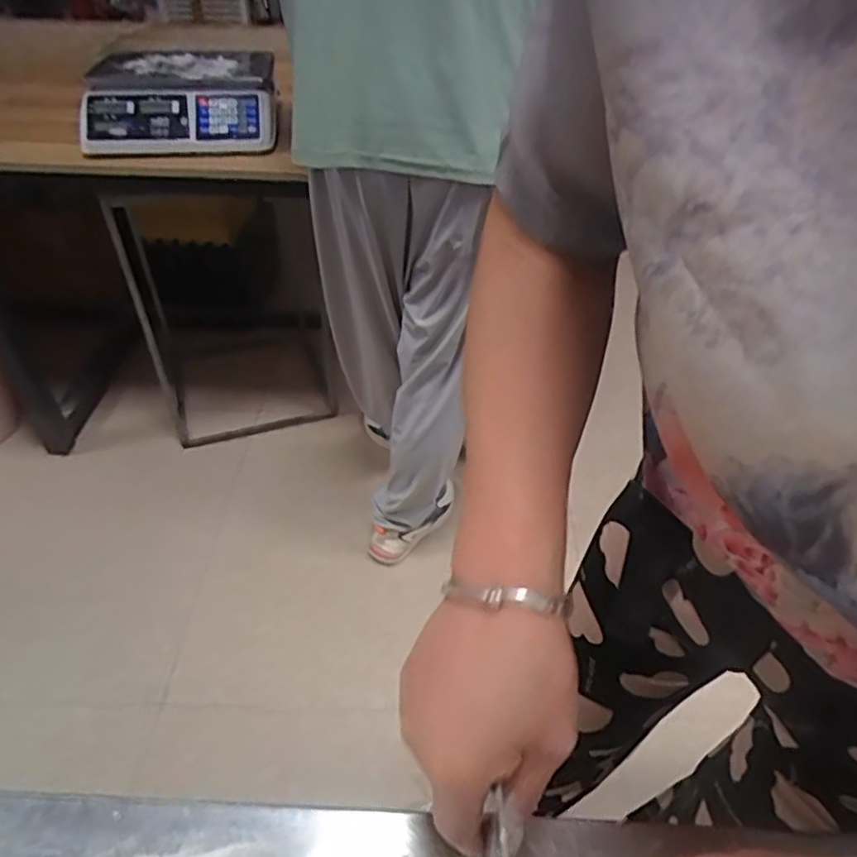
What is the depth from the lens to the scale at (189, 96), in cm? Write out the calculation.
Edge pixels: (80, 105), (276, 105)
Real span across the view ~ 35.4 cm
Span in pixels = 276 - 80 = 196 px
Focal length ~ 630 px
Distance = focal length * real span / span in pixels = 630 * 35.4 / 196 = 113.8 cm
